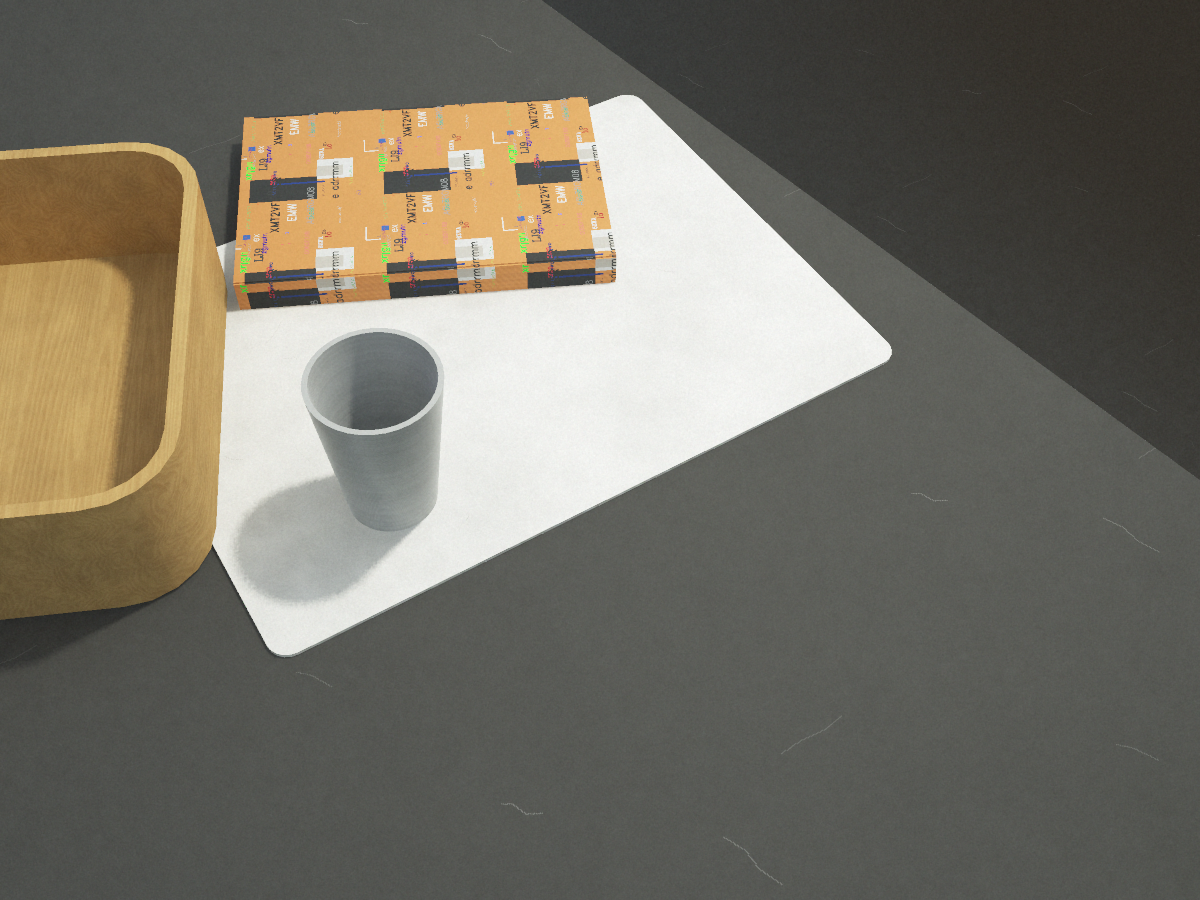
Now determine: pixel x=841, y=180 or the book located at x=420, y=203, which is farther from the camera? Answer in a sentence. Pixel x=841, y=180 is further away.
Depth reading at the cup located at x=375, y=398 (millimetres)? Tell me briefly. 702mm from the camera.
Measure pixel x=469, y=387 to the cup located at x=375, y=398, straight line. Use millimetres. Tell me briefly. roughly 84mm
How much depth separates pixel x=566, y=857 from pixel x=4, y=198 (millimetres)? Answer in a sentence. Pixel x=4, y=198 sits 180mm further back.
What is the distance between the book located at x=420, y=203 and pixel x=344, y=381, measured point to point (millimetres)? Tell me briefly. Around 195mm.
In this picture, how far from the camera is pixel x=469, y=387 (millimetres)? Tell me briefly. About 773mm from the camera.
